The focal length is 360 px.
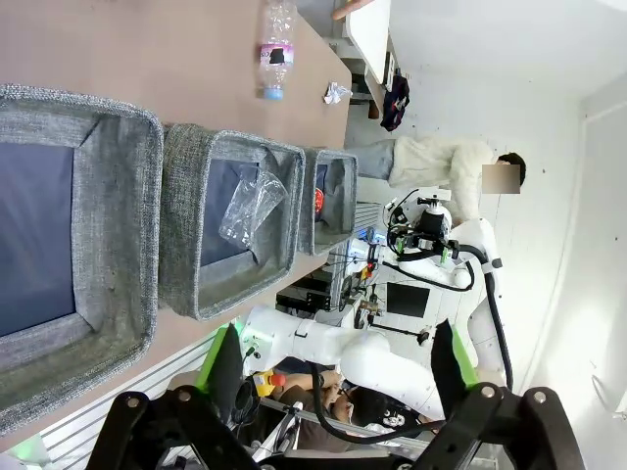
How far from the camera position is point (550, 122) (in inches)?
111.89

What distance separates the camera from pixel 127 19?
0.908 ft

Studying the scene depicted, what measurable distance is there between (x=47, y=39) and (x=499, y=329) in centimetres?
96.2

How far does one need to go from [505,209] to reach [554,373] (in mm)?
1697

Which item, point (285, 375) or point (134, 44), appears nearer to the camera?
point (134, 44)

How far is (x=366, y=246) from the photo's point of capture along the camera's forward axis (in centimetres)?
212.3

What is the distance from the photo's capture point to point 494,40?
2.186 metres

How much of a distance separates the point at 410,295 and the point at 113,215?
267.0 centimetres

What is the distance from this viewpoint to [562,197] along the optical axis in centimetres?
292.5

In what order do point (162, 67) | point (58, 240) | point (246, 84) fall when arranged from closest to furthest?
point (58, 240) < point (162, 67) < point (246, 84)

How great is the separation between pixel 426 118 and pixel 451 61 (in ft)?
2.141

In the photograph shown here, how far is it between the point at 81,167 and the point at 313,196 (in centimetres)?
46.2

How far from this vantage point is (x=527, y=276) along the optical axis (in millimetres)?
3178

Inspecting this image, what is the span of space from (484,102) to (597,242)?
5.608ft

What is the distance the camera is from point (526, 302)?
3.225 meters

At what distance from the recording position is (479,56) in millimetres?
2572

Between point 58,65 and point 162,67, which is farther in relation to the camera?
point 162,67

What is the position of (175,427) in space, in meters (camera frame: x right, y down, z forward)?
(-0.042, 0.056, 0.090)

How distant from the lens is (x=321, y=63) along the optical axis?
0.775 metres

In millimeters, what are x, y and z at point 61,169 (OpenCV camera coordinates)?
(-227, -63, 254)

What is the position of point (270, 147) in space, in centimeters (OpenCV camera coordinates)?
(-6.8, -13.9, 51.8)

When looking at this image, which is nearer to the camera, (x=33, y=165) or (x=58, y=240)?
(x=33, y=165)

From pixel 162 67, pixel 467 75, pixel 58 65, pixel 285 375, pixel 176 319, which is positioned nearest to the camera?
pixel 58 65
